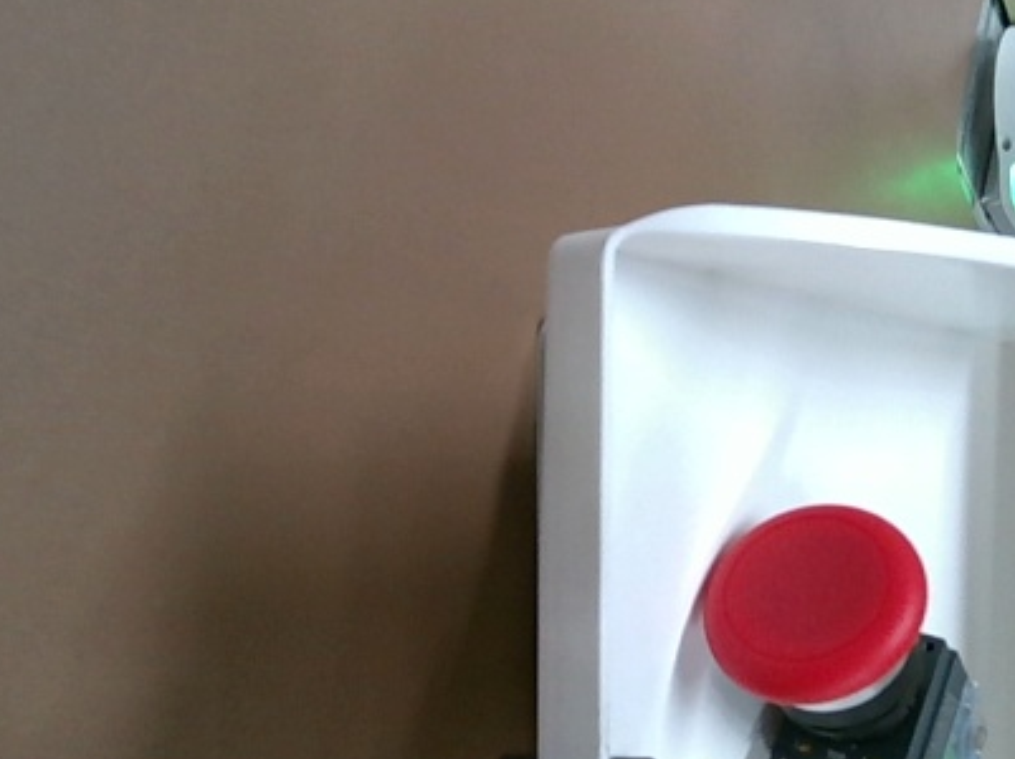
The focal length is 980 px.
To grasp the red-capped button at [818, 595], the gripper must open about 45 millimetres.
